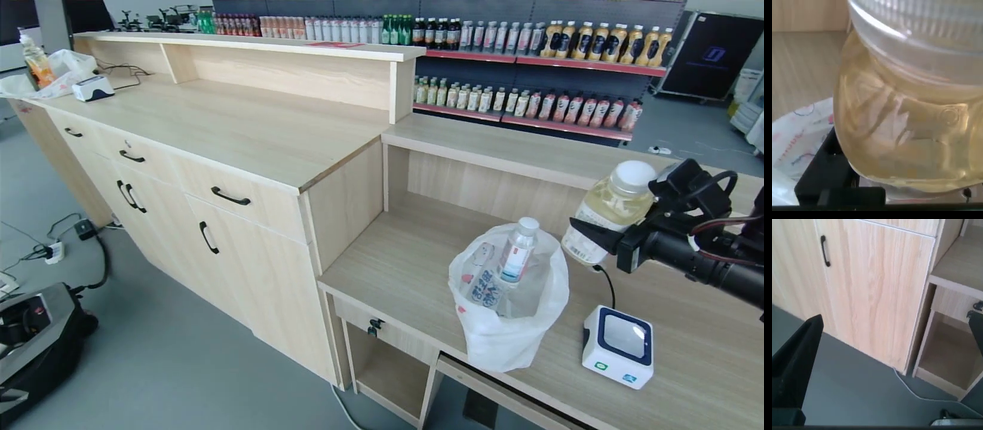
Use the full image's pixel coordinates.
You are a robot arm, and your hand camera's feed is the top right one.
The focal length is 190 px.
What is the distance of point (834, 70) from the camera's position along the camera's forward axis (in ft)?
1.790

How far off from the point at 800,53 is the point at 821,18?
0.416 ft

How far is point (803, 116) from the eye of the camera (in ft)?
1.261

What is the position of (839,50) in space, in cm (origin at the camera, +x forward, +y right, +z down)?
(59.5, -11.2, -16.7)

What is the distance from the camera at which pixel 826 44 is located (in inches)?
23.41

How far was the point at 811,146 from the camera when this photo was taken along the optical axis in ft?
1.248

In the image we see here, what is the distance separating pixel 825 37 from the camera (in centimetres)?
61.1

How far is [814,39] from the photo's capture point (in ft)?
1.947

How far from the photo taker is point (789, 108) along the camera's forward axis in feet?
1.459

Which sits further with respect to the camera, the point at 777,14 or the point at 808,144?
the point at 777,14

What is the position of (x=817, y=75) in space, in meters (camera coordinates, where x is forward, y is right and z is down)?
(0.520, -0.155, -0.079)

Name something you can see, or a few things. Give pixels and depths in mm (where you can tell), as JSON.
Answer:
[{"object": "bag", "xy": [775, 158], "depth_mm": 285}, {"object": "yellow bottle", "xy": [938, 129]}]

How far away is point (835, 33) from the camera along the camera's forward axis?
0.637 meters

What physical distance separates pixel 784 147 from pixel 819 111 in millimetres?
117

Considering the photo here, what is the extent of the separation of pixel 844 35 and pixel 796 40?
150 mm

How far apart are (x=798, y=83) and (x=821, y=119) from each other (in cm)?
13.4
